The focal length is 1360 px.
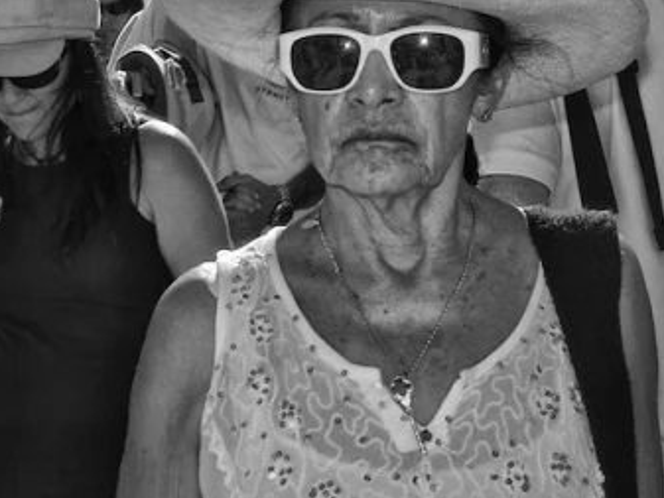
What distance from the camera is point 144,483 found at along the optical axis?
6.37 ft

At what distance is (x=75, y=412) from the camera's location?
9.73ft

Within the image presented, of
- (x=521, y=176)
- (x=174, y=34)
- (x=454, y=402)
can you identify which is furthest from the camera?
(x=174, y=34)

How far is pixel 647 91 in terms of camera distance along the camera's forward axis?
9.19 feet

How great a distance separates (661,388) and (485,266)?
2.70 feet

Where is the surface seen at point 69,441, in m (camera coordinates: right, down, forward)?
(-0.56, 0.41, 2.96)

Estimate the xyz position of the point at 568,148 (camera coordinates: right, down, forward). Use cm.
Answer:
(50, -21, 289)

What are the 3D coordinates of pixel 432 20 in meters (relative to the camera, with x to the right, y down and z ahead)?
(0.16, -0.35, 2.10)

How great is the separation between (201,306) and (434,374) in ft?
1.14

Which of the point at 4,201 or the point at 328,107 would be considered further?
the point at 4,201

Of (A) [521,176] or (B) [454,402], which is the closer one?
(B) [454,402]

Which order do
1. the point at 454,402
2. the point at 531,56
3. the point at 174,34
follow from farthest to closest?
the point at 174,34
the point at 531,56
the point at 454,402

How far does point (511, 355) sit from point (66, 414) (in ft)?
4.37

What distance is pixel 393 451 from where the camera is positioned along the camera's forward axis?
1857 mm

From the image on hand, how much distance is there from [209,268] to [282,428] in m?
0.29

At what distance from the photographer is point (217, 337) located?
1.95m

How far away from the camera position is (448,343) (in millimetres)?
2003

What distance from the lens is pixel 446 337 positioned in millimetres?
2013

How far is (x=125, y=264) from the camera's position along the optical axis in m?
3.00

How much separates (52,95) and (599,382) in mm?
1660

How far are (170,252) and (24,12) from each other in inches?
25.4

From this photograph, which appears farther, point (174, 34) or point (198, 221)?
point (174, 34)

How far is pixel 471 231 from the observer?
215cm
